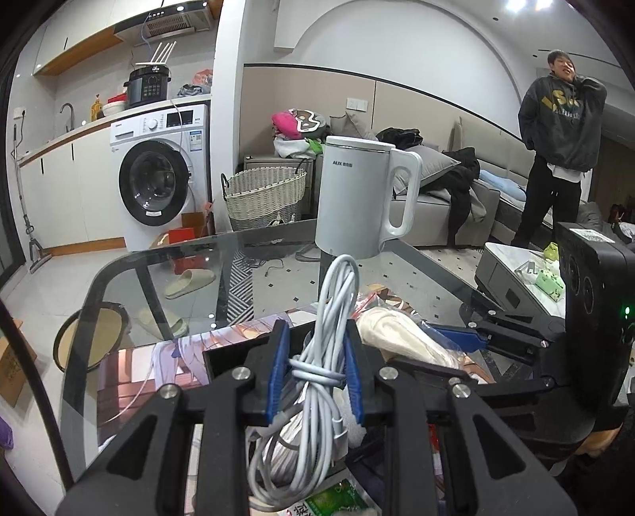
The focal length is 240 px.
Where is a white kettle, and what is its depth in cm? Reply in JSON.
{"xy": [358, 169], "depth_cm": 38.6}
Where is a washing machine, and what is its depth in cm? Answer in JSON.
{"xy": [159, 149], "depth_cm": 94.2}
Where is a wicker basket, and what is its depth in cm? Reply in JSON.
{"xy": [263, 196], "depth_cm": 106.3}
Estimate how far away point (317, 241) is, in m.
0.509
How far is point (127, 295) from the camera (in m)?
0.382
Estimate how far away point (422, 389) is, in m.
0.072
